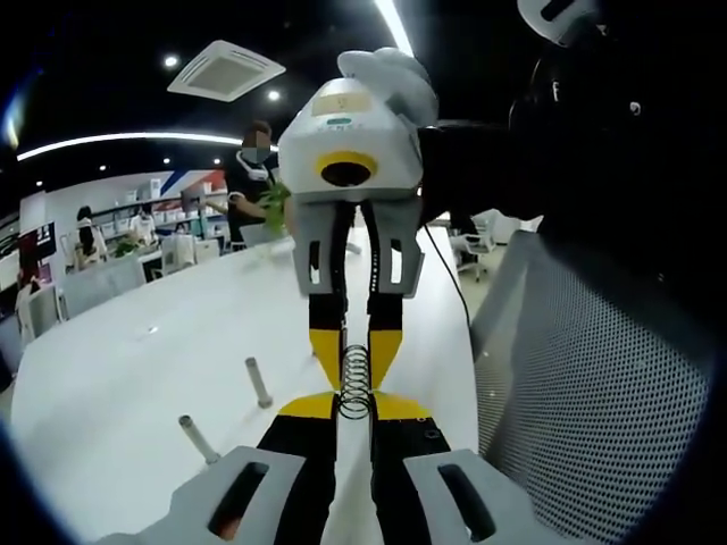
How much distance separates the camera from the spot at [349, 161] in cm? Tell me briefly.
9.4 cm or so.

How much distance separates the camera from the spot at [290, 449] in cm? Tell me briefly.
6.1 cm or so.

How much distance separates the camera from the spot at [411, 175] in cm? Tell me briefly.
11.0 cm or so.

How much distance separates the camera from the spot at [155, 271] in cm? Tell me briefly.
228.0 cm or so.

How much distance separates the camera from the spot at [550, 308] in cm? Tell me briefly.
18.4 cm or so.

